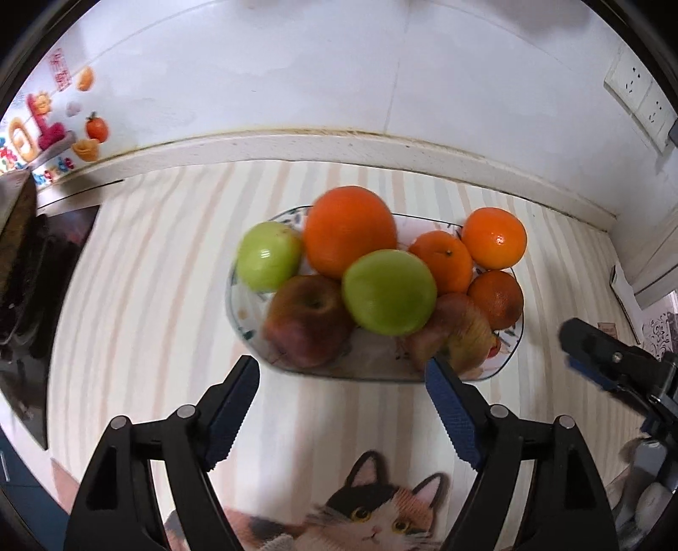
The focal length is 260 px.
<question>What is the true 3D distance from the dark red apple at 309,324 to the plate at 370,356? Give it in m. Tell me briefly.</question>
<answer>Best guess: 0.075 metres.</answer>
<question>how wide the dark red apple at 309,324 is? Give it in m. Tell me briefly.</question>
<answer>Around 0.056 metres across.</answer>
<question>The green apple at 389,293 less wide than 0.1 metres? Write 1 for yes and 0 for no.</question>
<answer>1</answer>
